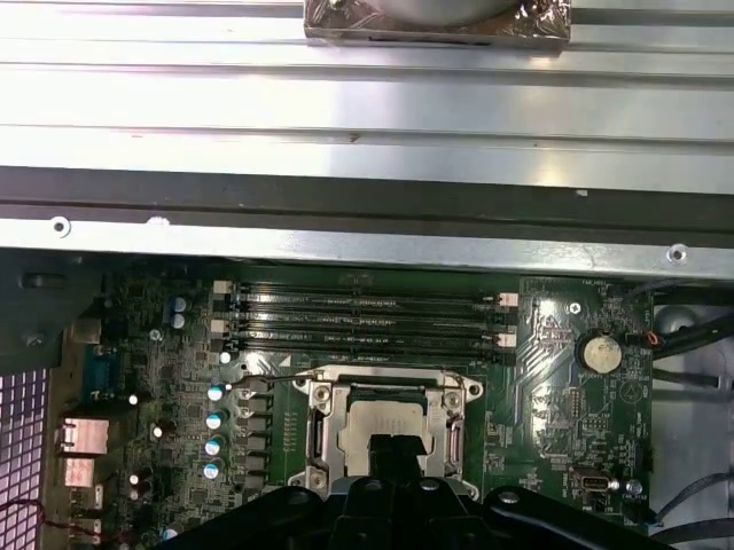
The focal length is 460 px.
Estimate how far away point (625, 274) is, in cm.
10.1
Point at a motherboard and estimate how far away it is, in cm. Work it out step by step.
Position in the image: (241, 380)
Edges: (79, 404), (650, 404)
Size in the image = 650 − 79 = 571 px
Physical size ≈ 30.8 cm
Distance from the camera = focal length × physical size / size in the image = 460 × 30.8 / 571 = 24.8 cm
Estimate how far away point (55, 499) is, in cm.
22.4
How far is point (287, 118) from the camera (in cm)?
28.2
